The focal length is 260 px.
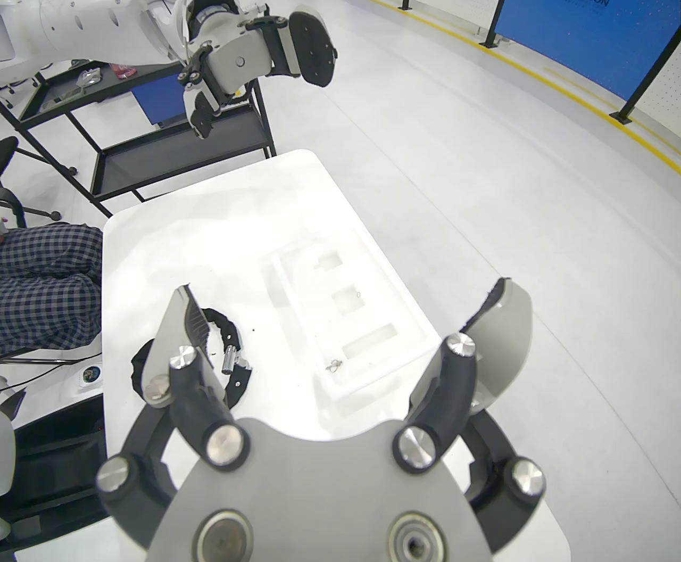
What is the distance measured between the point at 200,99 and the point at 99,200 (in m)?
1.15

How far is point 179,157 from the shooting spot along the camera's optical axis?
1117 millimetres

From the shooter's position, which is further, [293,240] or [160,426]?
[293,240]

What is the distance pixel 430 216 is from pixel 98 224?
6.591ft

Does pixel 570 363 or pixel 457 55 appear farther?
pixel 457 55

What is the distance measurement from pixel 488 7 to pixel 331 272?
3.42 metres

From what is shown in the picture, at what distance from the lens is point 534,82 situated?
202.1 cm

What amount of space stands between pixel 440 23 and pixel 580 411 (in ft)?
12.57

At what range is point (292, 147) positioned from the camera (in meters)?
1.74

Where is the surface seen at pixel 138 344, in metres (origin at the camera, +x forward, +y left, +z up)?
(0.477, 0.369, -0.144)

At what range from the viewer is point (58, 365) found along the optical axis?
0.73 meters

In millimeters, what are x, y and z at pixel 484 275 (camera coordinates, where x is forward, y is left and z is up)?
(1212, -770, -26)

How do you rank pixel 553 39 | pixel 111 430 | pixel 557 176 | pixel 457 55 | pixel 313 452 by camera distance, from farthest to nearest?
1. pixel 457 55
2. pixel 553 39
3. pixel 557 176
4. pixel 111 430
5. pixel 313 452

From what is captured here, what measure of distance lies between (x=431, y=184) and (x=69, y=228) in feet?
5.52

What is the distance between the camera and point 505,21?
2.11m

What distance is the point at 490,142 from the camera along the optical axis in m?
1.68

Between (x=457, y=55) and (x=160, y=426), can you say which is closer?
(x=160, y=426)

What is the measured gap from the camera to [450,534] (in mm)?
43

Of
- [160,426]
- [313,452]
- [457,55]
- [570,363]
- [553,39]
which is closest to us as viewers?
[313,452]

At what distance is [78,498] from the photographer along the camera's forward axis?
0.55 metres

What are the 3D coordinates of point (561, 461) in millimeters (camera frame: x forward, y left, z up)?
(790, -827, -676)

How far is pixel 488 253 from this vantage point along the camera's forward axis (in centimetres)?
127.1

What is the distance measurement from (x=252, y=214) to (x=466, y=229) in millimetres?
1196
